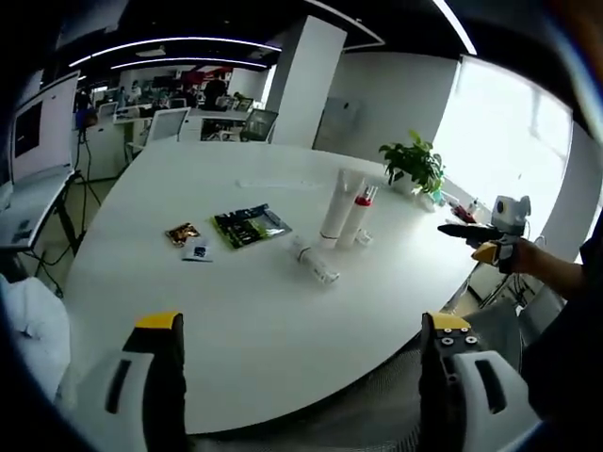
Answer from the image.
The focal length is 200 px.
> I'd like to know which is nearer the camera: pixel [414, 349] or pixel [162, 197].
pixel [414, 349]
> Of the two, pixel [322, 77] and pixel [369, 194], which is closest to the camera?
pixel [369, 194]
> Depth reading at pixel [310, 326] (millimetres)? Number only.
278
